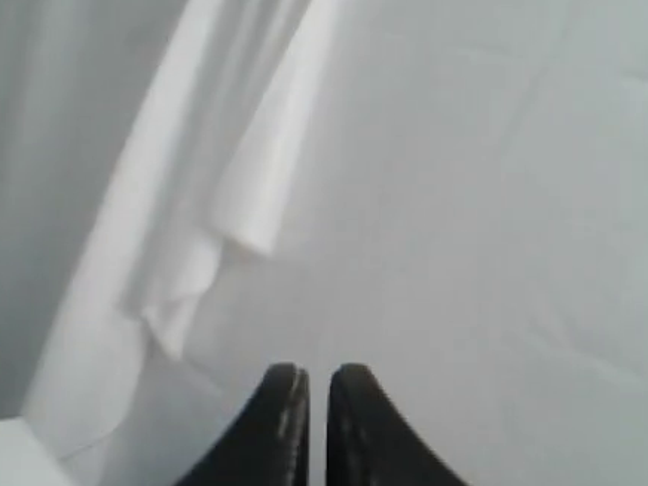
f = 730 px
Prompt: What distance separates the spot at pixel (385, 82) from the camera?
Response: Around 81.8 cm

Prompt: Based on this photo, what's the distance between the spot at pixel (30, 352) and the spot at pixel (48, 245)?
Response: Around 17.2 cm

Prompt: What's the depth of the spot at pixel (400, 446) in this frame?
Response: Around 8.9 cm

Prompt: Estimate, in the real 3D scene, the distance from the spot at pixel (547, 69) to the spot at pixel (98, 177).
Response: Around 58.8 cm

Prompt: Distance of the spot at pixel (48, 245) from the lens?
Response: Around 105.5 cm

Prompt: What depth would a depth sensor at the camera report for the spot at pixel (98, 177)?
Response: Around 98.4 cm

Prompt: Depth estimate for the spot at pixel (30, 352), please.
Response: Around 109.7 cm

